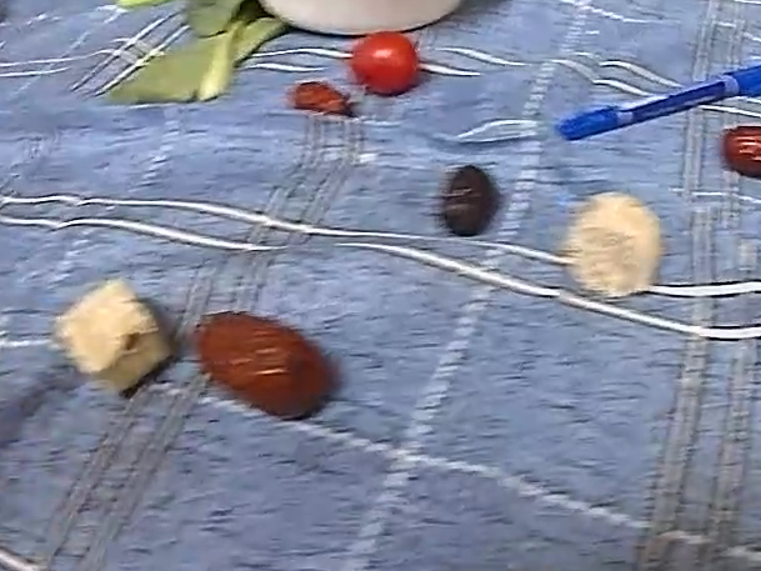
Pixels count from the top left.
Q1. If the tomato located at 381,61 were stacked directly on top of the red date located at 266,365, which way would the tomato located at 381,61 have to shift sideways in the image: left or right?
A1. left

Q2. Scanning the image from right to left, is the tomato located at 381,61 passed before the red date located at 266,365?
A2. yes

Q3. If you crop this photo from the bottom edge upward, is the tomato located at 381,61 the last of the two to be cut away, compared with the dark date located at 466,199?
A3. yes

